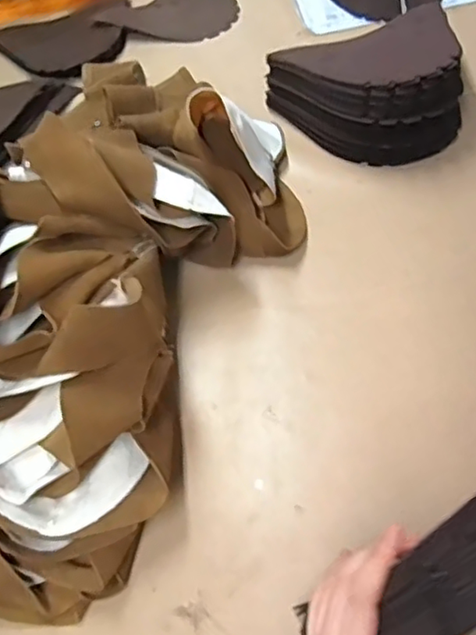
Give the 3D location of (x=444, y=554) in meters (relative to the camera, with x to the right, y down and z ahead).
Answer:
(0.103, 0.119, 0.290)

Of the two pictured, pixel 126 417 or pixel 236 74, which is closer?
pixel 126 417

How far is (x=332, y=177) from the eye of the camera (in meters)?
0.730

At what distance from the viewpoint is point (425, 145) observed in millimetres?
706

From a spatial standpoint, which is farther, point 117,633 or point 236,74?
point 236,74

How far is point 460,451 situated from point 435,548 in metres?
0.235

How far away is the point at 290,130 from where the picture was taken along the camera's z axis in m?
0.793

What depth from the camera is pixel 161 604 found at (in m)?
0.488

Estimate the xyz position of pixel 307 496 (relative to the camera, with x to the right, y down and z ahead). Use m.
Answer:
(0.061, 0.154, 0.514)

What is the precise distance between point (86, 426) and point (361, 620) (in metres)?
0.258

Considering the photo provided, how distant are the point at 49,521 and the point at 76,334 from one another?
0.150 metres

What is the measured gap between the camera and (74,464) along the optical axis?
47.1 centimetres

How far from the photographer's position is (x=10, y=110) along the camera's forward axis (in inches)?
33.60

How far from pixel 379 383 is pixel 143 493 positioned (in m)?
0.236

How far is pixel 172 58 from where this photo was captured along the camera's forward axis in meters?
0.928

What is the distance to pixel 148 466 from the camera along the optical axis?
1.642 feet

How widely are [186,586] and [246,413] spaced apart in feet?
0.518

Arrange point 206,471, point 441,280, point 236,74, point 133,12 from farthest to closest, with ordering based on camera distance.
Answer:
point 133,12
point 236,74
point 441,280
point 206,471

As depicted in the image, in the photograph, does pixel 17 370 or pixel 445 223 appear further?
pixel 445 223

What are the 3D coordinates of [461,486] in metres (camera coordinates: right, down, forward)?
(0.190, 0.143, 0.491)

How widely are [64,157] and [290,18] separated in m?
0.536

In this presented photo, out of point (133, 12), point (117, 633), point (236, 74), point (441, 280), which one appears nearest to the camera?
point (117, 633)

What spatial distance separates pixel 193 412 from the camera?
0.585 meters
